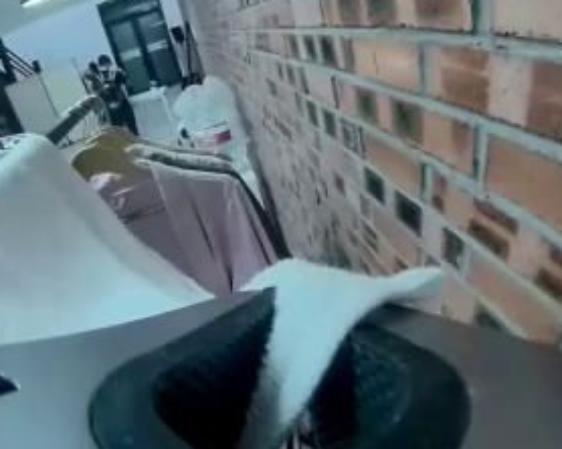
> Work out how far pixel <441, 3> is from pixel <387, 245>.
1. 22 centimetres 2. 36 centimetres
2
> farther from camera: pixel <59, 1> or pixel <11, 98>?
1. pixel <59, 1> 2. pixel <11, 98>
2
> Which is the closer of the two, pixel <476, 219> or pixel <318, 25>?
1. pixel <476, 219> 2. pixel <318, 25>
1
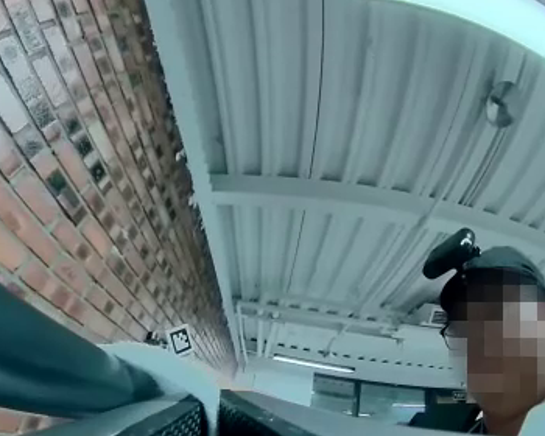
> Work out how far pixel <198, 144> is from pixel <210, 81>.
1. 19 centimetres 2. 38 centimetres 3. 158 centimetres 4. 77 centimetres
2
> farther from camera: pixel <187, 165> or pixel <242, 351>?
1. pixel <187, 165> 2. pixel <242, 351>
2
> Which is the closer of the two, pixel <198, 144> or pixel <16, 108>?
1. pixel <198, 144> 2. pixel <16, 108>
2
